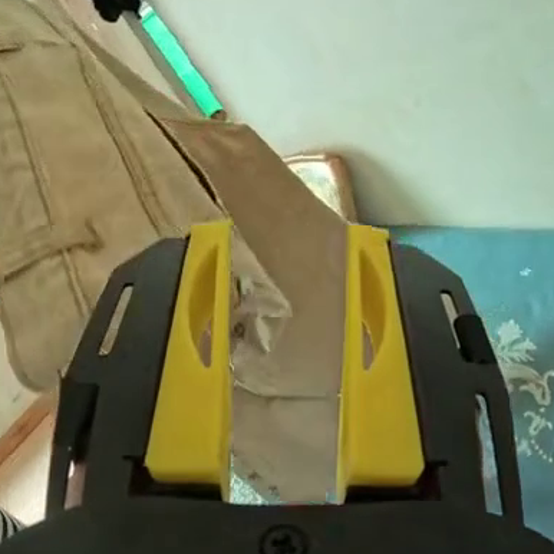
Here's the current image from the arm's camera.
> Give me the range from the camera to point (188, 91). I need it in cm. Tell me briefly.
Point (188, 91) sits 96.6 cm from the camera.
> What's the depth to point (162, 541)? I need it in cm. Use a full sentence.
From the look of it, point (162, 541) is 4.8 cm from the camera.
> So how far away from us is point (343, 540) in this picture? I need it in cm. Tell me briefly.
From the lens, point (343, 540) is about 4.9 cm away.
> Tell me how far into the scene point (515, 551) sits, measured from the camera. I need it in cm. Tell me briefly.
The photo places point (515, 551) at a depth of 4.5 cm.
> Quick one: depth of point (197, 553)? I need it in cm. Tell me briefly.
The camera is separated from point (197, 553) by 4.7 cm.
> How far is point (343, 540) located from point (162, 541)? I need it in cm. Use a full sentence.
The actual distance between point (343, 540) and point (162, 541) is close to 2.5 cm.
